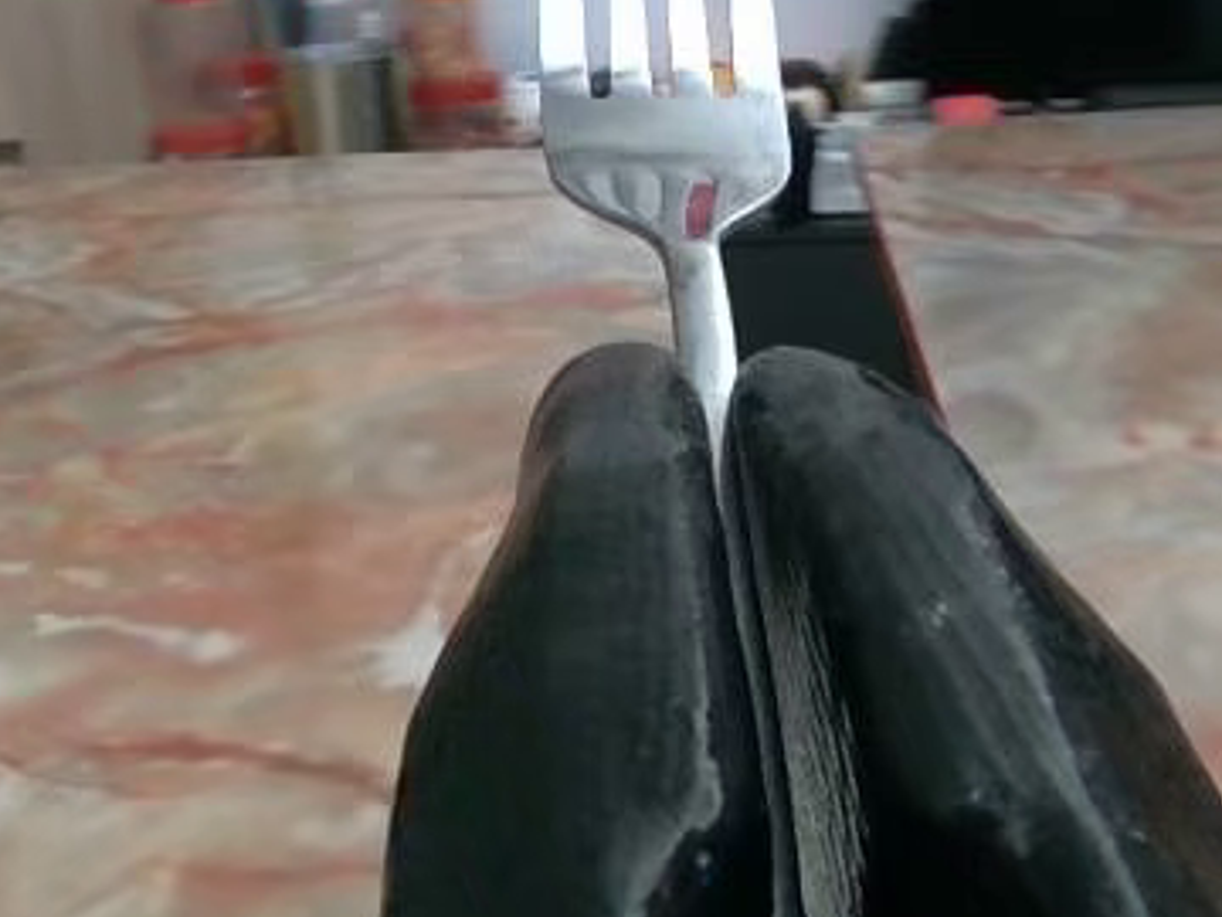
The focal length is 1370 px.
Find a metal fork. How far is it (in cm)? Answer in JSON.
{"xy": [673, 161], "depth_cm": 12.5}
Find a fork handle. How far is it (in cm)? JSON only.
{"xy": [694, 263], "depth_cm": 11.8}
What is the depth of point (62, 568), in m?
0.458
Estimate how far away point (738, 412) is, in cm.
9.1
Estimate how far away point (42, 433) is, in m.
0.575
